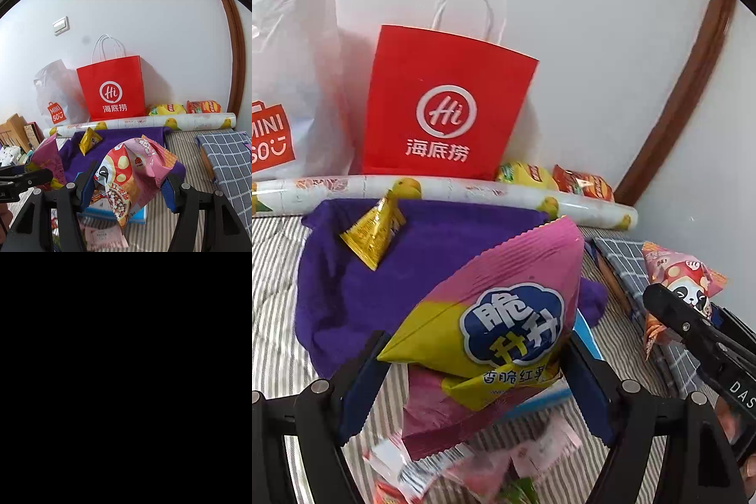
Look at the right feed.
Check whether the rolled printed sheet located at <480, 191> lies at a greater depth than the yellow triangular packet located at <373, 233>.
yes
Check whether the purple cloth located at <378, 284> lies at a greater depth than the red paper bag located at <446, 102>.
no
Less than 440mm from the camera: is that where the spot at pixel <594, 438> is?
yes
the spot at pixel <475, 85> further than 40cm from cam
no
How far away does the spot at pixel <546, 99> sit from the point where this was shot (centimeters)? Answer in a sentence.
Measured from the camera, the spot at pixel <546, 99> is 46cm away.
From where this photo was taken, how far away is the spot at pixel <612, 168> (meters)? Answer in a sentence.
From where the picture was taken, the spot at pixel <612, 168> is about 0.67m away.
